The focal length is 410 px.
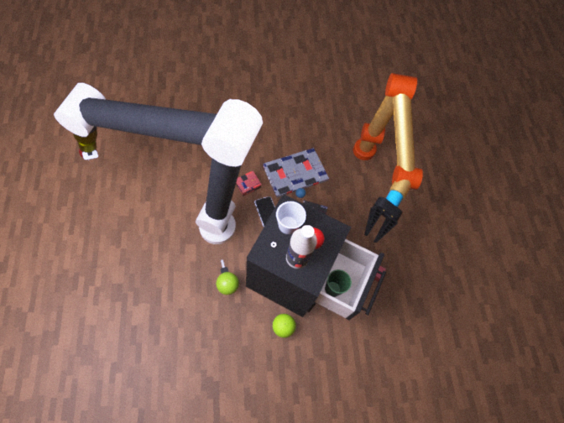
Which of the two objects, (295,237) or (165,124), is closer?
(165,124)

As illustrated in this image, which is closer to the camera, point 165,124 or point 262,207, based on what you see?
point 165,124

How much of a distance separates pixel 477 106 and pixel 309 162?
829 millimetres

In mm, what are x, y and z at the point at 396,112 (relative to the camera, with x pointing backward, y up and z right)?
(-1315, 307, 356)

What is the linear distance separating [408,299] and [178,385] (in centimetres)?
83.9

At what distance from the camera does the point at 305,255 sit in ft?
3.506

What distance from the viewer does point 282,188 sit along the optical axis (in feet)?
5.309

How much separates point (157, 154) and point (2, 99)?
73.3cm

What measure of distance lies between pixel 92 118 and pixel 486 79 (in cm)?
172.2

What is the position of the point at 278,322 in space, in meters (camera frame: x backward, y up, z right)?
(-1.356, -0.364, -0.013)

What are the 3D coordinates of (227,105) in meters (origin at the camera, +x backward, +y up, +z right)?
(-0.921, 0.238, -0.121)

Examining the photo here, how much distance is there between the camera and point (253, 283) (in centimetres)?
136.7

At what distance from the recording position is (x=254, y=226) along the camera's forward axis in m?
1.559

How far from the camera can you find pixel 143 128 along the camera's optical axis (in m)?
1.020

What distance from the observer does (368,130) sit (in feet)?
5.187

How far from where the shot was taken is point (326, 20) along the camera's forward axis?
2035 mm

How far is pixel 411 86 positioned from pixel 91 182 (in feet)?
3.941

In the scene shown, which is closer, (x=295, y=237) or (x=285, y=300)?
(x=295, y=237)

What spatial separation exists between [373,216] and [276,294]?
39.4cm

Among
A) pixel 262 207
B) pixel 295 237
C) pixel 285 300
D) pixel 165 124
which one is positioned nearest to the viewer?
pixel 165 124

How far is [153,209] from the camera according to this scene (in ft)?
5.088

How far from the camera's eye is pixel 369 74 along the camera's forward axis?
1.915m

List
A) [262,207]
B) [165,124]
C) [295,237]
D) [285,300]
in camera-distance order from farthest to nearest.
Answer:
[262,207] → [285,300] → [295,237] → [165,124]
